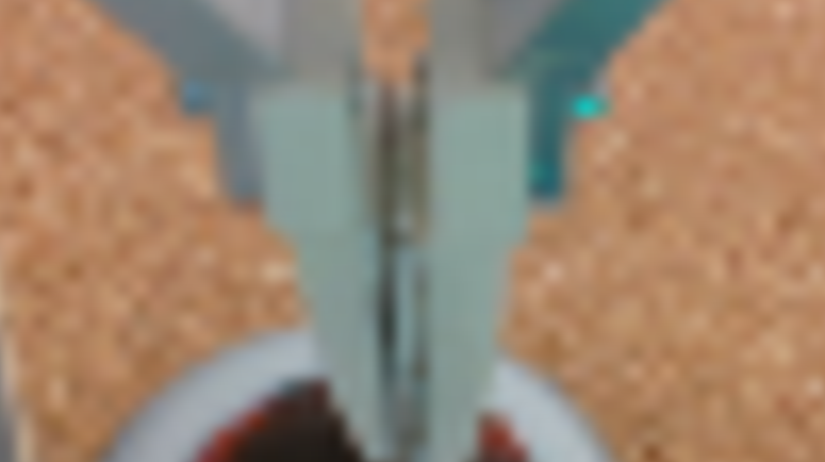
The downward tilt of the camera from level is 46 degrees.
